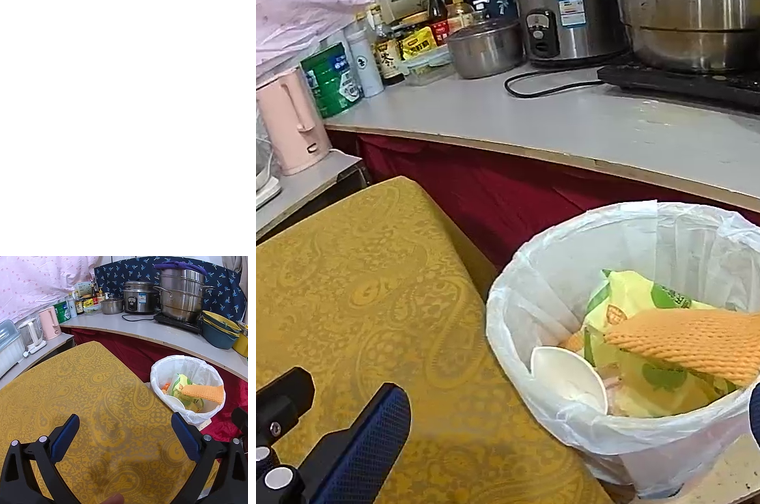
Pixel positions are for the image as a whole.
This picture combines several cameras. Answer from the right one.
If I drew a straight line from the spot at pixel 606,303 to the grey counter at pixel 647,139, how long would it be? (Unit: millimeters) Around 253 mm, point to point.
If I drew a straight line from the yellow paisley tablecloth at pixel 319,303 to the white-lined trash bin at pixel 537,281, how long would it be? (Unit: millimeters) Around 252 mm, point to point.
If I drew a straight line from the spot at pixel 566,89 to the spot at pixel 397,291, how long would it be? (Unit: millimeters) Around 488 mm, point to point.
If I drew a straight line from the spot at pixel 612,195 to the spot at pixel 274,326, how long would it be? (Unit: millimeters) Around 484 mm, point to point.
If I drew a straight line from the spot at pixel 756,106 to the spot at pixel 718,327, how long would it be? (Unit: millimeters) Around 400 mm, point to point.
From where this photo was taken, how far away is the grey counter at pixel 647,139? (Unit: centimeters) Around 49.9 cm.
